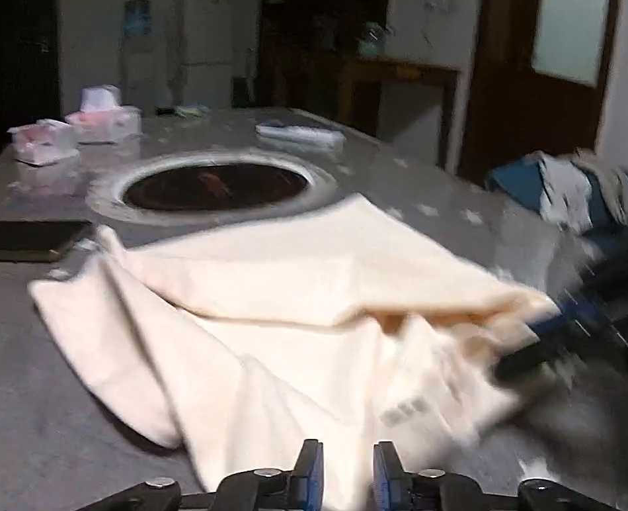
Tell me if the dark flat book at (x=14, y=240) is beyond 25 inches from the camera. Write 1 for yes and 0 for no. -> 0
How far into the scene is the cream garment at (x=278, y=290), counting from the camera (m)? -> Looks like 0.326 metres.
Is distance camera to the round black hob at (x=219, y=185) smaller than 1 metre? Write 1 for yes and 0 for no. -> 1
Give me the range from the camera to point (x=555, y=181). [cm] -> Around 127.9 centimetres.
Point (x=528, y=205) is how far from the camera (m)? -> 1.306 metres from the camera.
